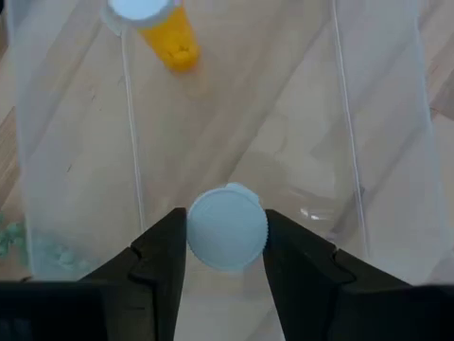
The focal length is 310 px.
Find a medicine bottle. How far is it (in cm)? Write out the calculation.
Position in the image: (226, 227)
Opposite edges: (227, 184), (227, 271)
Size in pixels = 271 − 184 = 87 px
True size ≈ 2.6 cm
Distance from the camera = focal length × true size / size in pixels = 310 × 2.6 / 87 = 9.3 cm
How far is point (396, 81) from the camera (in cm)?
15.5
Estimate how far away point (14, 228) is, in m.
0.18
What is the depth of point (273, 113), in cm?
16.4
